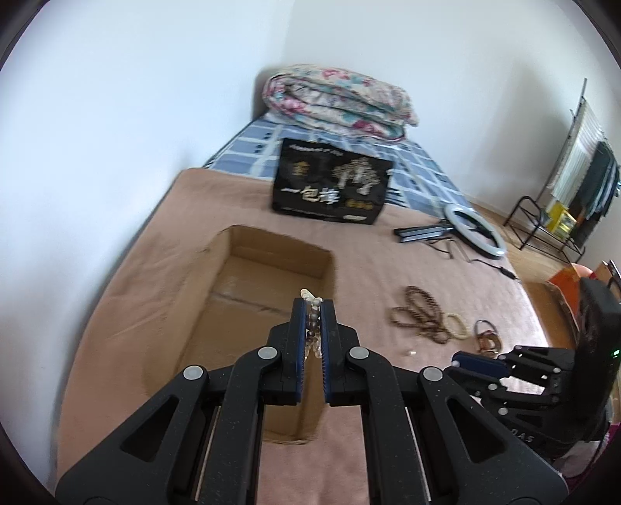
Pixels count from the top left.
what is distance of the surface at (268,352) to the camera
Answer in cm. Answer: Looks like 8 cm.
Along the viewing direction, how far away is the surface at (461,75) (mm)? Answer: About 1075 mm from the camera.
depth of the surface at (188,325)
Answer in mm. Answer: That's 254 mm.
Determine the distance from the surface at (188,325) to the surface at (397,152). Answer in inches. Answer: It's about 45 in.
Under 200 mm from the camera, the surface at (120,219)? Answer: no
